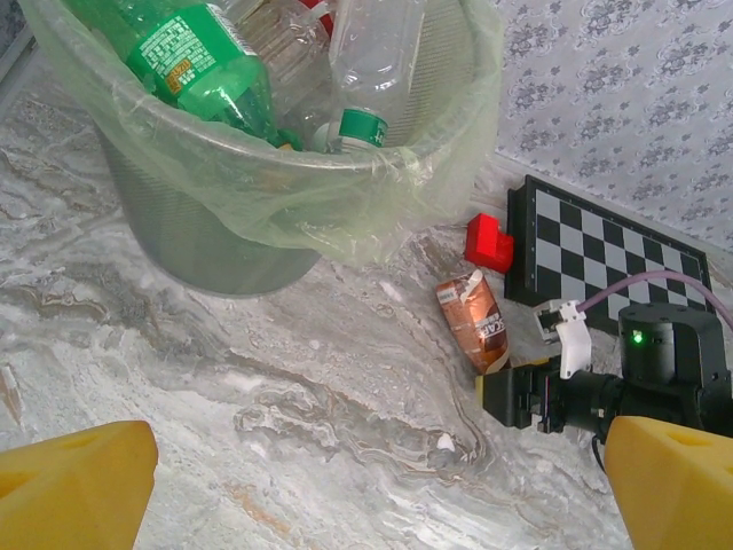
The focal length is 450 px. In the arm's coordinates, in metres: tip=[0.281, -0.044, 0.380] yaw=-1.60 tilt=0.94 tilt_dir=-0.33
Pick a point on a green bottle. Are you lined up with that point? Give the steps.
Green bottle: pixel (184, 50)
Going straight down, the gripper lands at: (223, 473)
Offset right in the picture ≈ -0.068 m
Offset up in the picture ≈ 0.183 m
Picture right, in the arm's axes = (cos(yaw), sin(yaw)) = (cos(-1.60), sin(-1.60)) = (-0.029, -1.000)
Picture up, in the arm's axes = (-sin(yaw), cos(yaw)) = (1.000, -0.029)
Move = offset right × picture right + offset up × picture up = -0.068 × (-0.029, -1.000) + 0.183 × (1.000, -0.029) = (0.185, 0.063) m
New position = tip + move = (0.281, -0.044) + (0.185, 0.063) = (0.466, 0.019) m
Length of the move = √(0.185² + 0.063²) = 0.195 m
Lined up (within 0.02 m)? 0.195 ≥ 0.02, so no
